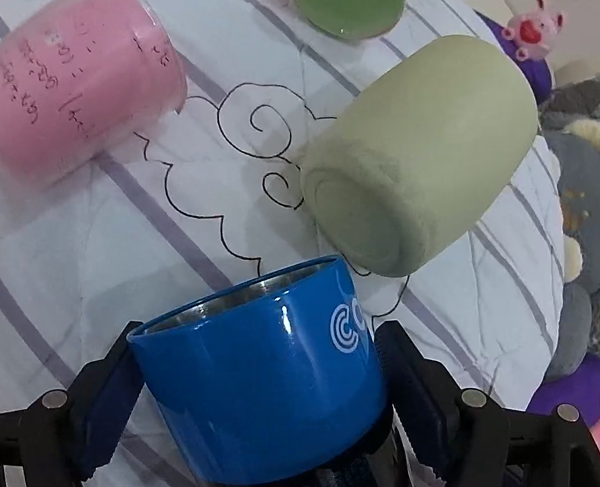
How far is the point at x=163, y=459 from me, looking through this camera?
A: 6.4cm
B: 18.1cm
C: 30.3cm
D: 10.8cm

D: 10.8cm

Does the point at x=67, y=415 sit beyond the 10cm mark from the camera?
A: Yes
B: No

B: No

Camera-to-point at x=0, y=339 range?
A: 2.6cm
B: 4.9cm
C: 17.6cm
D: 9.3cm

D: 9.3cm

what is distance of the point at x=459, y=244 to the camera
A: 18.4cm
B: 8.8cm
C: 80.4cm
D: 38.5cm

A: 18.4cm

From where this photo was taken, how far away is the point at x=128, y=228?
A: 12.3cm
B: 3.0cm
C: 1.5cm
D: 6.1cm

A: 12.3cm

